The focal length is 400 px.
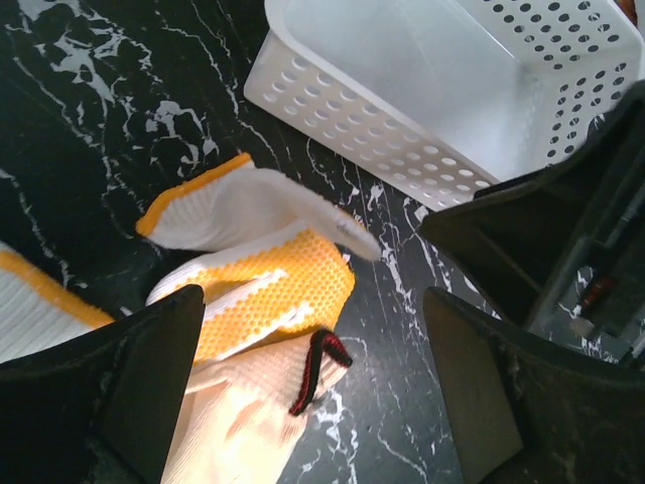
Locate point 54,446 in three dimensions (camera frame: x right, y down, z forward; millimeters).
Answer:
(-45, 34, 67)

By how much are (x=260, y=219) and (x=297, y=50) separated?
3.14 inches

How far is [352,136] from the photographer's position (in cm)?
24.5

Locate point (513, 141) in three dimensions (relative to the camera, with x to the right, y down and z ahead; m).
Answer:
(0.187, -0.098, 0.370)

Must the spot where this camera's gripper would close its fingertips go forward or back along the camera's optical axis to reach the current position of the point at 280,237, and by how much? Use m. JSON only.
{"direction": "forward", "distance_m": 0.046}

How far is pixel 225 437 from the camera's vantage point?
8.34 inches

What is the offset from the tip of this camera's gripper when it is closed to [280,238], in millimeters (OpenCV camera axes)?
(-16, -22, 46)

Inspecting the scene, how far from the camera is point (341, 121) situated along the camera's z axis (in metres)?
0.232

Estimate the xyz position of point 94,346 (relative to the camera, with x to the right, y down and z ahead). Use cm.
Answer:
(-4.9, 2.2, 8.7)

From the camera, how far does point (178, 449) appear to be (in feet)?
0.653

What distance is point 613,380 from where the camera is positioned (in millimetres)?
60

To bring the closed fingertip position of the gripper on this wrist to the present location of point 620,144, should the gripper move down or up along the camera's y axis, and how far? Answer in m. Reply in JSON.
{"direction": "up", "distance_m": 0.051}

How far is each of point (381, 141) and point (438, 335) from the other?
14.0 cm

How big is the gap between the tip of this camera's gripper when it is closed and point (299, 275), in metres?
0.067

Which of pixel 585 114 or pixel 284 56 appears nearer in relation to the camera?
pixel 284 56

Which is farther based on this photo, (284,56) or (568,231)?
(284,56)

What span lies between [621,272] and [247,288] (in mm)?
164

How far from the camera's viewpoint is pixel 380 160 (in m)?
0.262

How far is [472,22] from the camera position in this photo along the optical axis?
1.161 feet

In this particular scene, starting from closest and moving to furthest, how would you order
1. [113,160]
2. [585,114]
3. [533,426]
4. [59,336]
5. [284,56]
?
1. [533,426]
2. [59,336]
3. [284,56]
4. [113,160]
5. [585,114]

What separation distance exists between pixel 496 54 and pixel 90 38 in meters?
0.337

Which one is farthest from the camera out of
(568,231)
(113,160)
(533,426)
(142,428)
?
(113,160)

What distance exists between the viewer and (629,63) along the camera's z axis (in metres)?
0.332

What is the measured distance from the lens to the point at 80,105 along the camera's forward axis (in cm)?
21.2

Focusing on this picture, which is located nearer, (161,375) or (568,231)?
(161,375)

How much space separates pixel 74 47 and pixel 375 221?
21.4 centimetres

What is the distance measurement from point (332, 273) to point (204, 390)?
0.092 m
